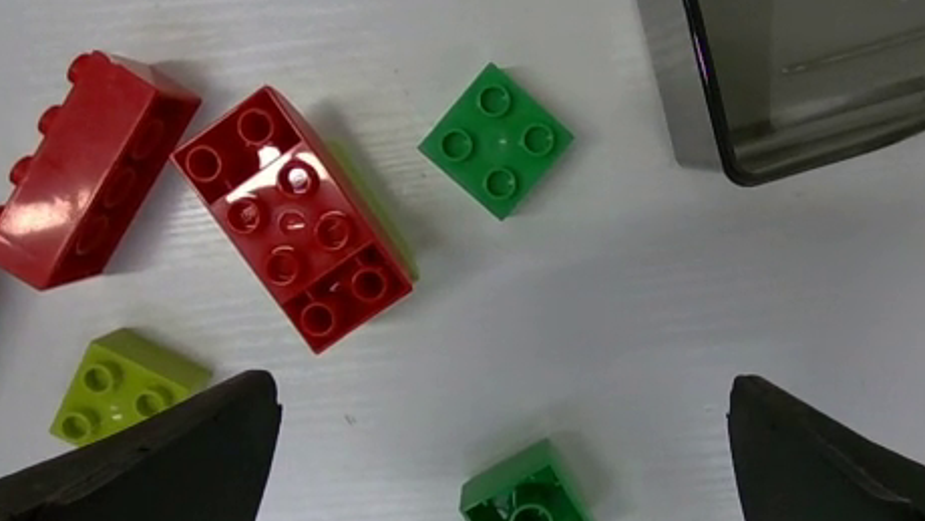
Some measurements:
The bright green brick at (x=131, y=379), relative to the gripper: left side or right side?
left
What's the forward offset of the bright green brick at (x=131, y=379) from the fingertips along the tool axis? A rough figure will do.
0.04 metres
